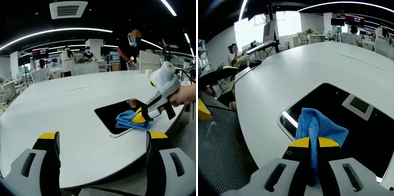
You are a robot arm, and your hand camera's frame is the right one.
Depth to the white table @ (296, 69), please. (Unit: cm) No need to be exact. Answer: 33 centimeters
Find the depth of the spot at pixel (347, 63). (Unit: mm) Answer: 311 millimeters
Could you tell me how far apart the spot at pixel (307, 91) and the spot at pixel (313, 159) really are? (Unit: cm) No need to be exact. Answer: 17 centimeters
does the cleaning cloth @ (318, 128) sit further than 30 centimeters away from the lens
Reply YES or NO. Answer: NO
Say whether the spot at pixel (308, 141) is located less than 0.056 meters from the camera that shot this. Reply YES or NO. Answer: NO
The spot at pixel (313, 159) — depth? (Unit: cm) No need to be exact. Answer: 7 centimeters
